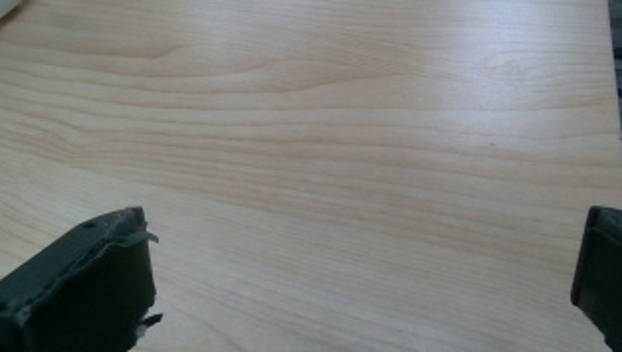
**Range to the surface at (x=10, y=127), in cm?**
19 cm

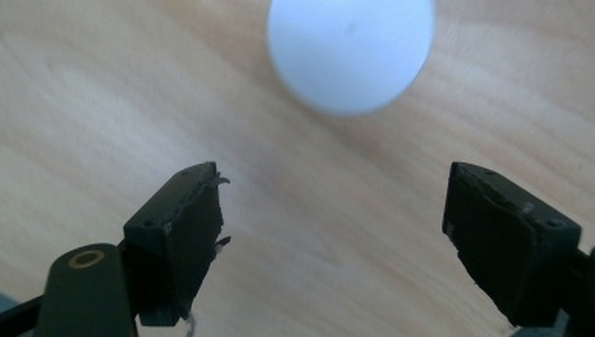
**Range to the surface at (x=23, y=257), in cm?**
17 cm

